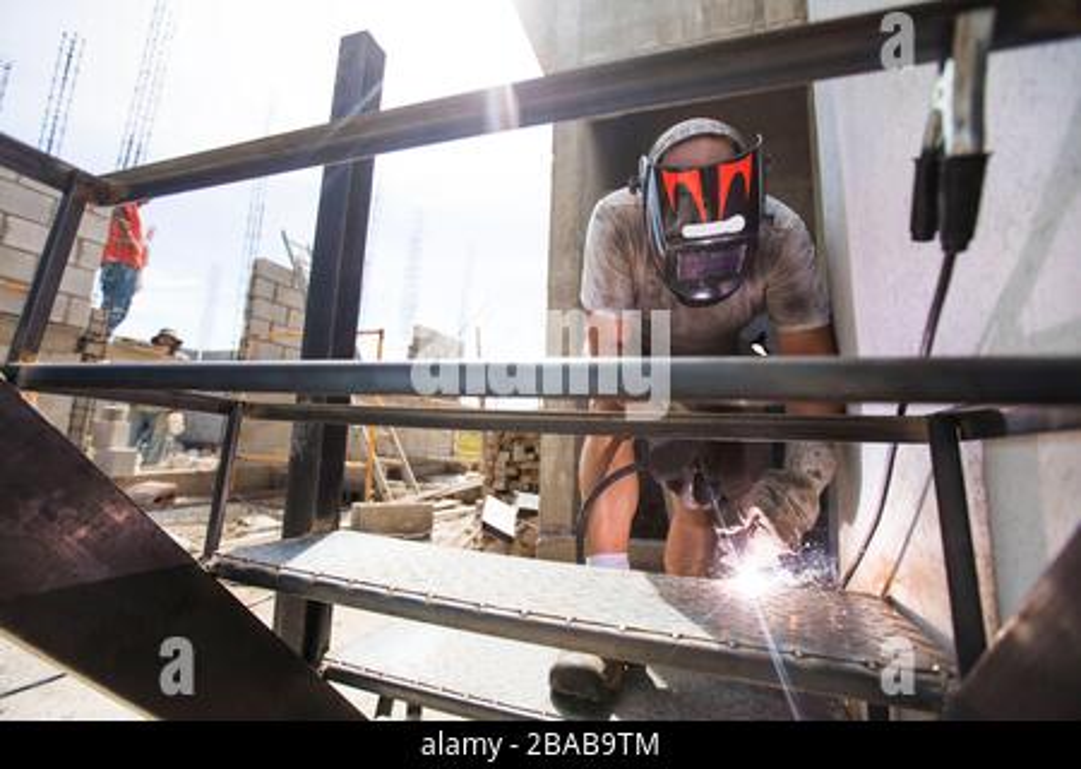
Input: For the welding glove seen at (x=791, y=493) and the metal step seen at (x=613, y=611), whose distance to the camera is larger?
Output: The welding glove
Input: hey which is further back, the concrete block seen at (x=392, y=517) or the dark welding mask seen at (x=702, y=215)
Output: The concrete block
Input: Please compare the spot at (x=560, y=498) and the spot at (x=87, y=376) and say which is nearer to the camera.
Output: The spot at (x=87, y=376)
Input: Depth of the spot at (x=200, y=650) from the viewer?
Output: About 61.1 cm
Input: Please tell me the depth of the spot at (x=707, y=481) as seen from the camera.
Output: About 115.8 cm
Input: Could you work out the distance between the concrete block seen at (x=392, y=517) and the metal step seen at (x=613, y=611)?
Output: About 240.8 cm
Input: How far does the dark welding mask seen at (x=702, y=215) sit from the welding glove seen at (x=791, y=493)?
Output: About 53.2 cm
